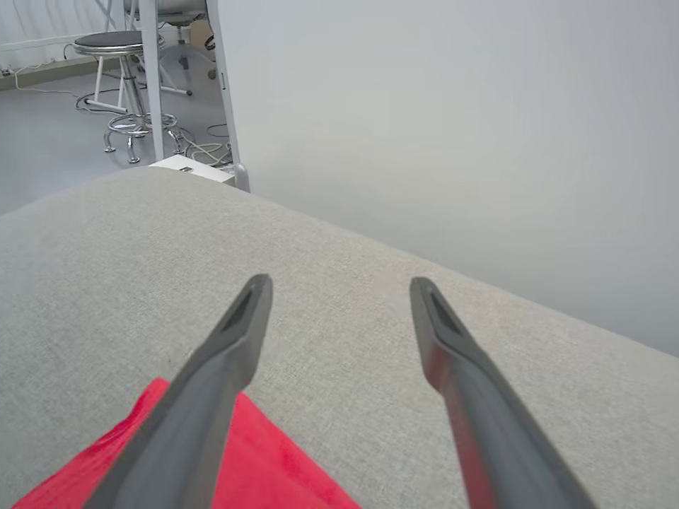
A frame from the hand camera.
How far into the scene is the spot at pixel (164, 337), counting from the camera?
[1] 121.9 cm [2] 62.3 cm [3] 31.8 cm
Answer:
3
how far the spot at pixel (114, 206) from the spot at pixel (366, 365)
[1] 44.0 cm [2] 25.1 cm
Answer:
1
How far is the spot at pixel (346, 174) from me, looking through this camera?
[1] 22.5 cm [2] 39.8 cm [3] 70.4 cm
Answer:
3
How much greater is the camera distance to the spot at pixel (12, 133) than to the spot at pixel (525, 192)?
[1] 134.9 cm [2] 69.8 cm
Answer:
1
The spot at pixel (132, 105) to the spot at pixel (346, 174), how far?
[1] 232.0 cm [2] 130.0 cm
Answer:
2
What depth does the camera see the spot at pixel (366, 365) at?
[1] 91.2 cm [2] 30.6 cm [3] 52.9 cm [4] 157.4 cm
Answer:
2
